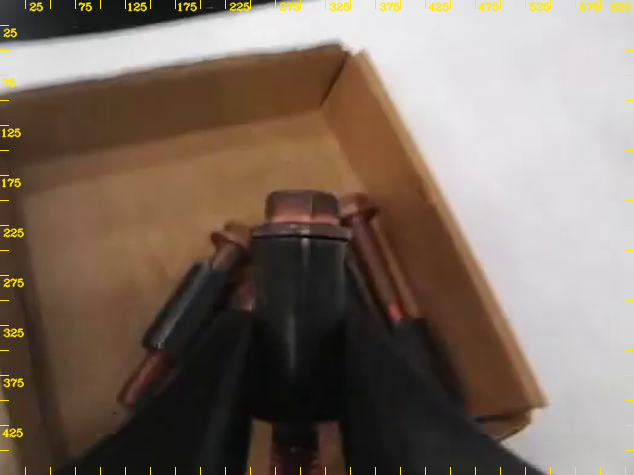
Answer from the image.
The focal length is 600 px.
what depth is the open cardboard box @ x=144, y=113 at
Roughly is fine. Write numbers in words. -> two hundred twenty-nine millimetres
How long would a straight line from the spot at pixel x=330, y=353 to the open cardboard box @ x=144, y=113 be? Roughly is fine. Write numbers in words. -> one hundred fifty-five millimetres
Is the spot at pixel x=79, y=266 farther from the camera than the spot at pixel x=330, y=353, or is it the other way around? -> the spot at pixel x=79, y=266
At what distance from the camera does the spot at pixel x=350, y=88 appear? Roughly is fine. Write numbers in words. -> two hundred forty-eight millimetres
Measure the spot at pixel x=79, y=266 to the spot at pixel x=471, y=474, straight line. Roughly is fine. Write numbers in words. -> one hundred eighty-one millimetres
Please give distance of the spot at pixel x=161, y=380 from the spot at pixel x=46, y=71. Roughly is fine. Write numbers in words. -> one hundred forty-three millimetres
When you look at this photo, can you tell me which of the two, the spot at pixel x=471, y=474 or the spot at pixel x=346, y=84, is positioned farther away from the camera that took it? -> the spot at pixel x=346, y=84
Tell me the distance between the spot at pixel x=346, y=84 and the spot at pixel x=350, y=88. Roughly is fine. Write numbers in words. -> three millimetres
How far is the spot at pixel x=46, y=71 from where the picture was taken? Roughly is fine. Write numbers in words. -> two hundred forty-nine millimetres
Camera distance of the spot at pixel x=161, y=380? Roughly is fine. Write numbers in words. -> two hundred one millimetres
